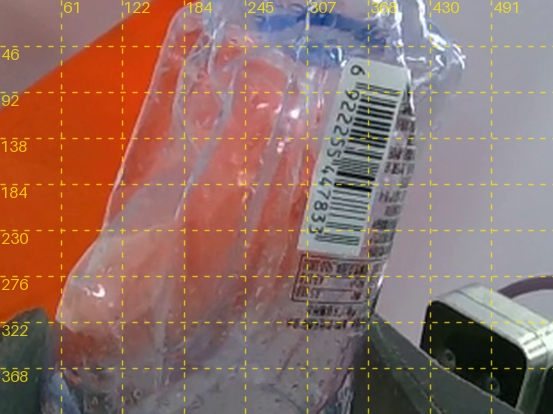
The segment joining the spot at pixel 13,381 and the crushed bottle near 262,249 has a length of 5.0 cm.
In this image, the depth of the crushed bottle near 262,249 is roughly 12.8 cm.
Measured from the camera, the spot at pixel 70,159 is 63.0 cm away.
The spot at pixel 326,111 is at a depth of 12.8 cm.
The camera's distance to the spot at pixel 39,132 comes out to 64.7 cm.
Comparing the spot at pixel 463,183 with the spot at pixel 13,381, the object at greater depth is the spot at pixel 463,183.
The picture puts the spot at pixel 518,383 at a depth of 22.0 cm.
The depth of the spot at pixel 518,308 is 23.8 cm.
